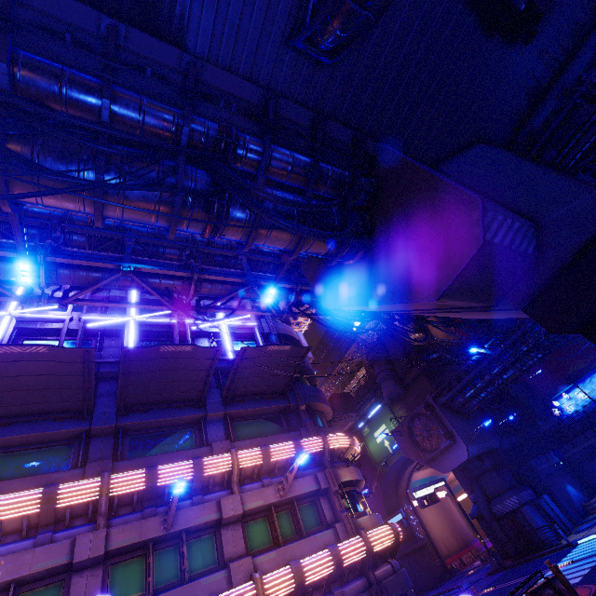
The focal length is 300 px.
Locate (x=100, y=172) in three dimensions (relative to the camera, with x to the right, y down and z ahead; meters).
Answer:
(-3.95, -2.50, 5.94)

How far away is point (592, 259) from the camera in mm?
8445

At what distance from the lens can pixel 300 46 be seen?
7.12m

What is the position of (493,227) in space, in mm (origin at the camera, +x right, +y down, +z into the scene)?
(4644, -1674, 7094)

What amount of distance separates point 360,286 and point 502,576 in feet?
94.3

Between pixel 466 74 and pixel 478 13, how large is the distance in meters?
1.44

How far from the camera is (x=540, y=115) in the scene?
1107 centimetres

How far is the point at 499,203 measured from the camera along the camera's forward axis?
915 centimetres

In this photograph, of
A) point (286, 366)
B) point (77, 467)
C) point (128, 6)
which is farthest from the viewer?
point (286, 366)

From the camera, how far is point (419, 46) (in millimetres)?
8492

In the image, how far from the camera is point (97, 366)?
1533 centimetres

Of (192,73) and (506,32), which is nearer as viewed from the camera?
(192,73)

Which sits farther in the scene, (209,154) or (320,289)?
(320,289)

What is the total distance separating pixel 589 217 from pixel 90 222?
17467mm

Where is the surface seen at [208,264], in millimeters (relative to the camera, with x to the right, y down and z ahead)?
(-4712, -1733, 15625)

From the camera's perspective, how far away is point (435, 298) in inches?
300

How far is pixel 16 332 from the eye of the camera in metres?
15.3

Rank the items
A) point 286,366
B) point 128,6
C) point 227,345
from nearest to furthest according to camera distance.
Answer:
point 128,6, point 286,366, point 227,345

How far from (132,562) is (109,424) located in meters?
5.28

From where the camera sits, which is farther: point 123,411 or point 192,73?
point 123,411

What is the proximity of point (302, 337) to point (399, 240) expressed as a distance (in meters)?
21.2

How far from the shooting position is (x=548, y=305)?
9.25 metres

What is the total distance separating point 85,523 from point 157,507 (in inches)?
96.1
